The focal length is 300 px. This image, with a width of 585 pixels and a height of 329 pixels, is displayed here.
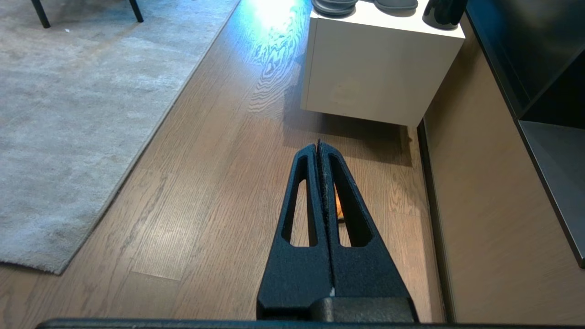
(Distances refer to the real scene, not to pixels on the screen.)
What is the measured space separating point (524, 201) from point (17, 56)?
175.7cm

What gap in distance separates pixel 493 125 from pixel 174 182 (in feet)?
2.77

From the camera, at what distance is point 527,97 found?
0.56m

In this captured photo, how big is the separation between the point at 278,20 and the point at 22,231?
4.532 ft

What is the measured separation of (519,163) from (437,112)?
16.73 inches

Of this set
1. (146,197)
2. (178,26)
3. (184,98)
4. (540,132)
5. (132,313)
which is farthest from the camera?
(178,26)

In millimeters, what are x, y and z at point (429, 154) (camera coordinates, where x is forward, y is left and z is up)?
(930, -450, 30)

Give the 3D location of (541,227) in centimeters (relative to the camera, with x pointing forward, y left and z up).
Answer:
(45.8, -40.6, -10.3)

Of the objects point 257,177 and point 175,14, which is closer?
point 257,177

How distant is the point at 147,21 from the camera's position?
1.45 metres

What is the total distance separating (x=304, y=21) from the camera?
157.5 centimetres

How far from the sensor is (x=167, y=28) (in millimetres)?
1416

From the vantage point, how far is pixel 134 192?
0.85m

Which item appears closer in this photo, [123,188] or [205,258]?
[205,258]

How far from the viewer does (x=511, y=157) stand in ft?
1.83

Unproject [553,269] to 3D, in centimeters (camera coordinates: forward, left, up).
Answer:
(42.1, -39.2, -15.6)

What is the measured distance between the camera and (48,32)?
1322mm

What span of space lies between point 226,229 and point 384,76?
608 mm

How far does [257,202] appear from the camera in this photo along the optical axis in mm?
852

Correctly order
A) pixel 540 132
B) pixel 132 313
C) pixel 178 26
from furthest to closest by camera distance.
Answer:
pixel 178 26
pixel 132 313
pixel 540 132

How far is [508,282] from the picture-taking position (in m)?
0.51

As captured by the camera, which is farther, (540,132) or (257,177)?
(257,177)

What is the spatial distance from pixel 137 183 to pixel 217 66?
2.062ft
